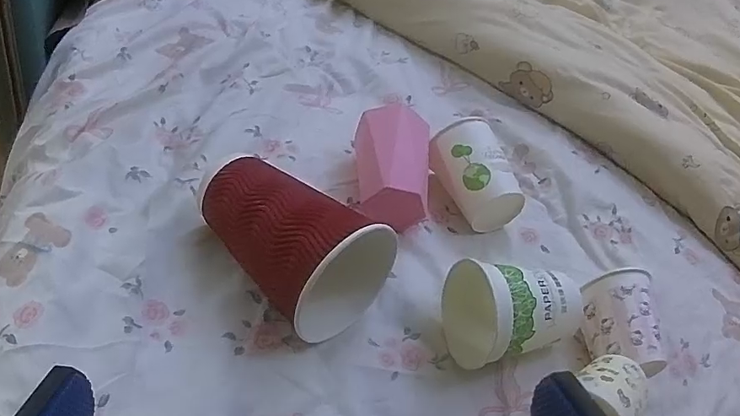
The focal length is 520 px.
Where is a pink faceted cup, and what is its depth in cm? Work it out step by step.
Pixel: (393, 170)
Edges: (356, 167), (428, 167)
Apparent span = 428 - 356 = 72 px
Real span ≈ 5.9 cm
Distance = focal length * real span / apparent span = 520 * 5.9 / 72 = 42.6 cm
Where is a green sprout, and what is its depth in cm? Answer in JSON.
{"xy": [477, 174], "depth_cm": 41.2}
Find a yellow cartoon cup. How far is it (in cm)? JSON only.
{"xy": [612, 389], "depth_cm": 25.6}
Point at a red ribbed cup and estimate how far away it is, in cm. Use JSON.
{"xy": [296, 241], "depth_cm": 30.0}
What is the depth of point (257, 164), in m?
0.362
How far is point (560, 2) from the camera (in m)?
0.736
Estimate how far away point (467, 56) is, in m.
0.596
